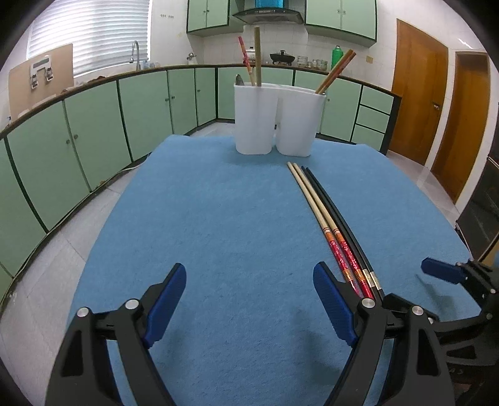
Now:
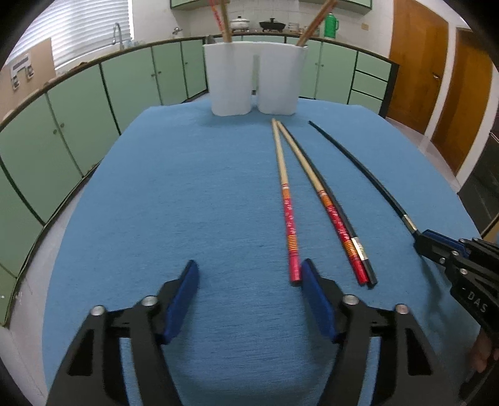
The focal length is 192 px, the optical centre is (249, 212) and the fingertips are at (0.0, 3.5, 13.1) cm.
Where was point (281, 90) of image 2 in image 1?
[300, 133]
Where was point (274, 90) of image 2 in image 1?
[294, 133]
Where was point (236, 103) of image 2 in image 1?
[259, 143]
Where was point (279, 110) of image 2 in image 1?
[297, 151]
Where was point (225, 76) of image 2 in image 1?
[252, 117]
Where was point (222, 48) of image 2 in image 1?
[251, 92]
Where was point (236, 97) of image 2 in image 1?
[260, 138]
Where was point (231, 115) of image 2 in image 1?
[253, 154]
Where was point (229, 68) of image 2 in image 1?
[256, 111]
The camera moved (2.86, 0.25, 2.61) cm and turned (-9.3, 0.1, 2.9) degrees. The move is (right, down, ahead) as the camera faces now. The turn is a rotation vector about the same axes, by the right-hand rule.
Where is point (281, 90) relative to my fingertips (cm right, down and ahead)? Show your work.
Match in image 1: (300, 133)
Lens distortion: noticeable, but triangulation still works here
With the camera's turn undone = (300, 133) rotated by (9.3, -0.1, -2.9) degrees = (299, 91)
Shift in x = 299 − 281 = 18 px
Pixels from centre = 299 − 249 = 50 px
Depth = (focal length × move right − pixels from centre × move ahead) ÷ shift = (192 × 2.86 − 50 × 2.61) ÷ 18 = (549.12 − 130.5) ÷ 18 = 418.62 ÷ 18 = 23.3 cm
Right of the camera ≈ 4.6 cm
Down from the camera ≈ -17.7 cm
From the fingertips = (right, down, depth) − fingertips = (4.6, -17.7, 23.3) − (0.0, 3.5, 13.1) = (4.6, -21.2, 10.2) cm
Would the fingertips close on that exact spot? no
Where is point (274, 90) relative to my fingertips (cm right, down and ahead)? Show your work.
Match in image 1: (294, 133)
Lens distortion: noticeable, but triangulation still works here
With the camera's turn undone = (294, 133) rotated by (9.3, -0.1, -2.9) degrees = (292, 91)
Shift in x = 292 − 274 = 18 px
Pixels from centre = 292 − 249 = 43 px
Depth = (focal length × move right − pixels from centre × move ahead) ÷ shift = (192 × 2.86 − 43 × 2.61) ÷ 18 = (549.12 − 112.23) ÷ 18 = 436.89 ÷ 18 = 24.3 cm
Right of the camera ≈ 3.7 cm
Down from the camera ≈ -18.3 cm
From the fingertips = (right, down, depth) − fingertips = (3.7, -18.3, 24.3) − (0.0, 3.5, 13.1) = (3.7, -21.8, 11.2) cm
Would the fingertips close on that exact spot? no
